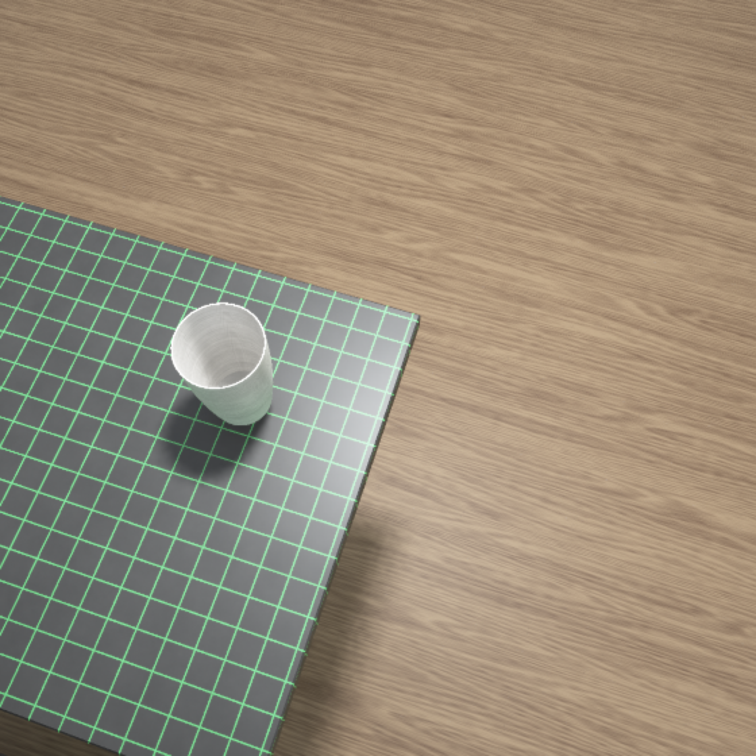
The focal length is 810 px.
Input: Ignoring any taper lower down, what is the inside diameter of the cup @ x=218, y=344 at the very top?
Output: 87 millimetres
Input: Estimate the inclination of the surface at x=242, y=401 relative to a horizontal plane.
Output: 87 deg
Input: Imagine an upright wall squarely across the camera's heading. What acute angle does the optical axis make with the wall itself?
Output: 23 deg
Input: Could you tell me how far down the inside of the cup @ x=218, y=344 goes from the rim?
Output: 135 millimetres
